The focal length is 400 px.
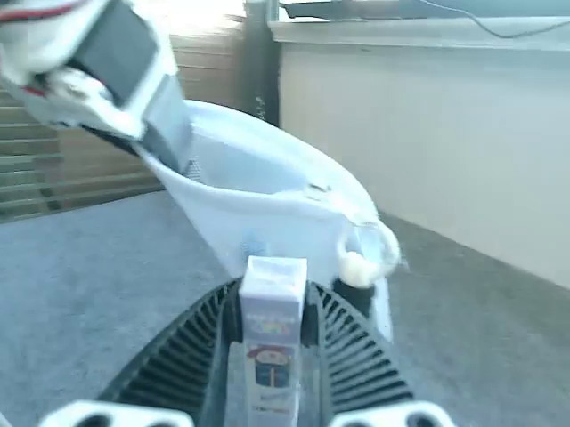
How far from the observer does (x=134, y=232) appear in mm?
545

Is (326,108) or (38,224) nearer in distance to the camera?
(38,224)

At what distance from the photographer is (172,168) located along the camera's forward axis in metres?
0.201

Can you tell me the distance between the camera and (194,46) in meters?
0.675

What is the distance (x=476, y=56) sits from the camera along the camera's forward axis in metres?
0.472

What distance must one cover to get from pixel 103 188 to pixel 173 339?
0.628 metres

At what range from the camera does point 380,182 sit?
2.101 feet

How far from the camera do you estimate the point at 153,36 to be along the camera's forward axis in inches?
6.57

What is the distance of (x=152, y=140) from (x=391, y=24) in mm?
435

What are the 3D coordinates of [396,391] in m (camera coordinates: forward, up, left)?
(0.083, -0.037, -0.021)

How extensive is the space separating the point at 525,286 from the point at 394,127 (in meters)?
0.275

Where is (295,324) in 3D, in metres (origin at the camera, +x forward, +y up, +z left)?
(0.119, -0.033, 0.000)

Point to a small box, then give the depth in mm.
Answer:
(271, 347), 123 mm

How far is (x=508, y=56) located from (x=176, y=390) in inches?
19.33

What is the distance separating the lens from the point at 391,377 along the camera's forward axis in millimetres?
87

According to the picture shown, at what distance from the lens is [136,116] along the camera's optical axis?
0.544 ft

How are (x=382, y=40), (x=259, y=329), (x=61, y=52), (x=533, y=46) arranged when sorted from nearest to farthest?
(x=259, y=329) < (x=61, y=52) < (x=533, y=46) < (x=382, y=40)

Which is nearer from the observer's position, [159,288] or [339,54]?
[159,288]
